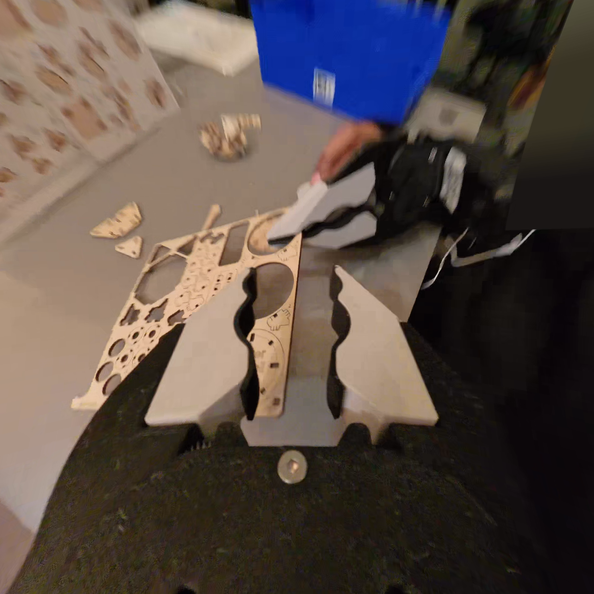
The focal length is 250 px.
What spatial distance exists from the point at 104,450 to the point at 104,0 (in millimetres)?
529

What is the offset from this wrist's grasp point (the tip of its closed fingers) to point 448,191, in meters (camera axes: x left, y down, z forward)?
(-0.129, -0.075, 0.059)

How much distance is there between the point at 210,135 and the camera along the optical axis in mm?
353

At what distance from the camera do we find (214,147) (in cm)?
35.7

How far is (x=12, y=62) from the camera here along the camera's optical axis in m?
0.26

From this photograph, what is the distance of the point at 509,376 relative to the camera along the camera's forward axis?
0.677 feet

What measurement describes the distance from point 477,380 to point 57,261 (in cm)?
44.1

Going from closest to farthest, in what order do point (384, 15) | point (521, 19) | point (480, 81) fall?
1. point (384, 15)
2. point (521, 19)
3. point (480, 81)

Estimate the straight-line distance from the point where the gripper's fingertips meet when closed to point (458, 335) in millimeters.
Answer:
194

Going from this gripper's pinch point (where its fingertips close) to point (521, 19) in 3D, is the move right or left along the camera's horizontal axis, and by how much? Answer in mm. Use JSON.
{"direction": "right", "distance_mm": 1141}

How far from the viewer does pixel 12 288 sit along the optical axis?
255mm

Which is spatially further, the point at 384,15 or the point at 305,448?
the point at 384,15

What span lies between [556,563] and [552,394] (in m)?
0.10

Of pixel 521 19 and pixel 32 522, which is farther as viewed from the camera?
pixel 521 19

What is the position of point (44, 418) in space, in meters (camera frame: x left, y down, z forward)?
(0.207, 0.099, 0.204)

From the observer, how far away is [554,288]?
0.22m

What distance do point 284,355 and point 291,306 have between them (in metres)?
0.04

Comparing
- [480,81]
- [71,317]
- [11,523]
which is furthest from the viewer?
[480,81]

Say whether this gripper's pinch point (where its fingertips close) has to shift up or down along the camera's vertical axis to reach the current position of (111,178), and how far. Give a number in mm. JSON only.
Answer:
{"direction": "up", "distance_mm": 148}

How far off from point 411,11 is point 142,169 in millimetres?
553

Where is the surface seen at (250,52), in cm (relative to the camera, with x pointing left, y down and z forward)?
(10.1, -53.7, 54.6)

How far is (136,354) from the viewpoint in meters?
0.23

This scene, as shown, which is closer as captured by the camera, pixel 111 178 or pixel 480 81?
pixel 111 178

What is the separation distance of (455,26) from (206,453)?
3.98 meters

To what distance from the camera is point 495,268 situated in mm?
269

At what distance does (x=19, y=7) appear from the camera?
0.854ft

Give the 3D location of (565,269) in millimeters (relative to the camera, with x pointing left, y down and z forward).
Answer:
(-234, -24, 218)
